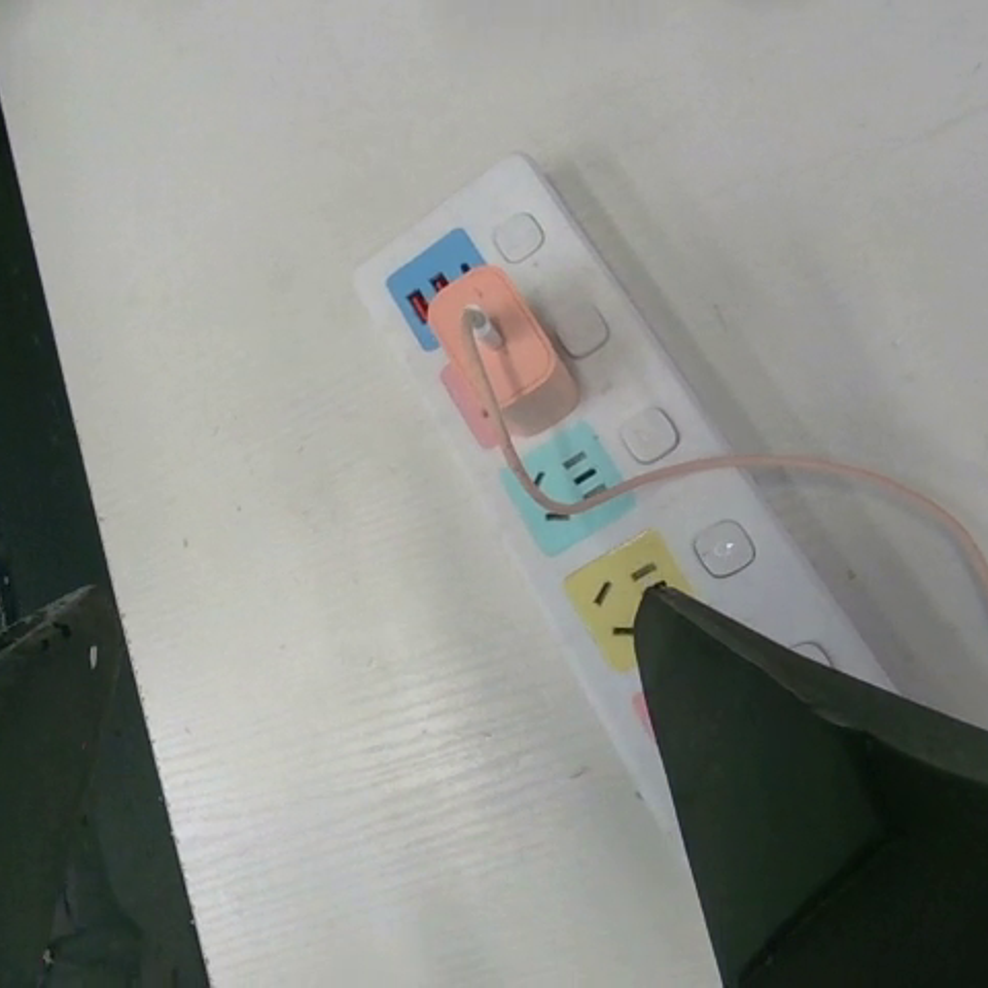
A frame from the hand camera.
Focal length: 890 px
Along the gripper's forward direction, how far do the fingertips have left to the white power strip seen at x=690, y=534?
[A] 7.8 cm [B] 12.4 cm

A

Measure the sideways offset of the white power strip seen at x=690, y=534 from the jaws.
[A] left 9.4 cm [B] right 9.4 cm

B

